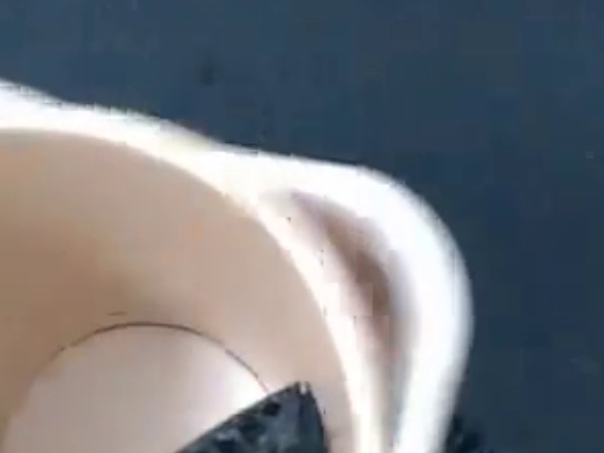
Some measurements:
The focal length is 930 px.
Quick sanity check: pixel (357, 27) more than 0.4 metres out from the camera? nope
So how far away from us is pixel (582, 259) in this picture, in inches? 10.3
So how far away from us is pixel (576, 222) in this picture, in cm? 26.4
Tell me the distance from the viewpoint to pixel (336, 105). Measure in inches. 10.6
